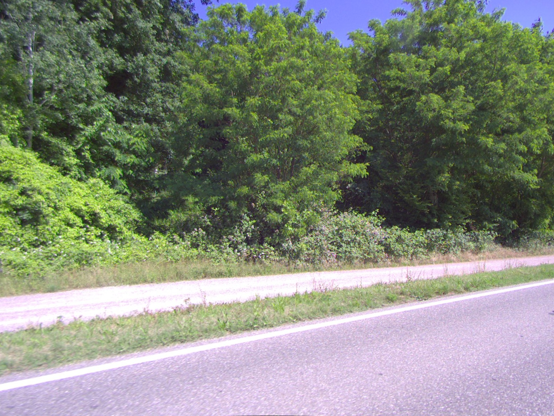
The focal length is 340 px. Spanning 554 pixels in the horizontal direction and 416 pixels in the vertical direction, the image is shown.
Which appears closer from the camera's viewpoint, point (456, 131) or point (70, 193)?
point (70, 193)

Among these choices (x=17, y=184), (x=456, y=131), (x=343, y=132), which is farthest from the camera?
(x=456, y=131)

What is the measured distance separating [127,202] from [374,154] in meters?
12.3

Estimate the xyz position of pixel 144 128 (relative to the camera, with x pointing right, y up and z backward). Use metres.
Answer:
(-6.33, 3.65, -16.25)

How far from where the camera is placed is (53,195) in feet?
34.8

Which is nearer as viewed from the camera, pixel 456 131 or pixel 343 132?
pixel 343 132

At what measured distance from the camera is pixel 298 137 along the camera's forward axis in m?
12.2

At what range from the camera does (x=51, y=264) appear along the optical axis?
9.28m

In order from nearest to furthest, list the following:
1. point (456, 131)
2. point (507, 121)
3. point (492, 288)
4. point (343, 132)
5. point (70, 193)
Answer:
point (492, 288) → point (70, 193) → point (343, 132) → point (456, 131) → point (507, 121)

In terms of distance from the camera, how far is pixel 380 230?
15010 mm

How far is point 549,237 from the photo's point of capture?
64.5 ft

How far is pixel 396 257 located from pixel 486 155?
789 centimetres

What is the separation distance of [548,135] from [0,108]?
2343 centimetres

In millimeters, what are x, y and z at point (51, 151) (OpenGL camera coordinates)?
(-8443, 2026, -12718)

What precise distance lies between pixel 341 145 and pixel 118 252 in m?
9.30

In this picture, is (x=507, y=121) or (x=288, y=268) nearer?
(x=288, y=268)

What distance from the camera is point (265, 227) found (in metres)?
12.6

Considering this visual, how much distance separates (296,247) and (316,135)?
4568 millimetres

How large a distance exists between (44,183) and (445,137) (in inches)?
602

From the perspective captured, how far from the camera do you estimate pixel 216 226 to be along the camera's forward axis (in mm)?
13136

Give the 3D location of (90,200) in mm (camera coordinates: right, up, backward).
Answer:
(-6455, 244, -11739)

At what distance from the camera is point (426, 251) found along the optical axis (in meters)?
15.1

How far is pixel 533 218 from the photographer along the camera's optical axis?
20211 mm
